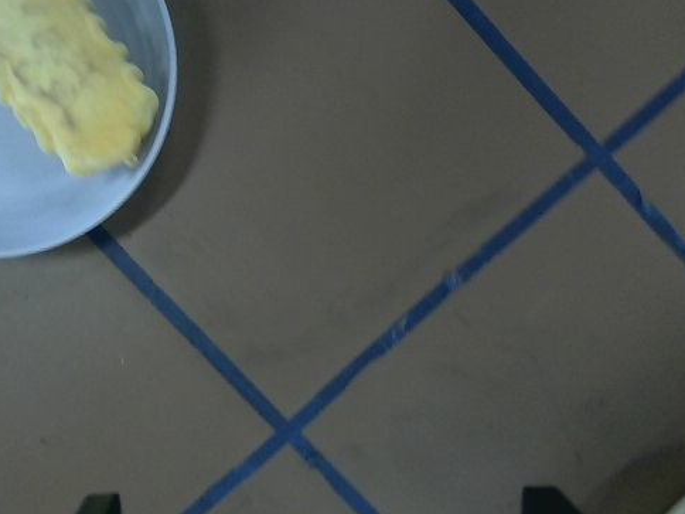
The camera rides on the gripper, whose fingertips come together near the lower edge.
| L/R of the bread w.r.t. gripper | Left. |
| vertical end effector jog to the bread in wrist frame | 166 millimetres up. |
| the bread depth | 319 millimetres. |
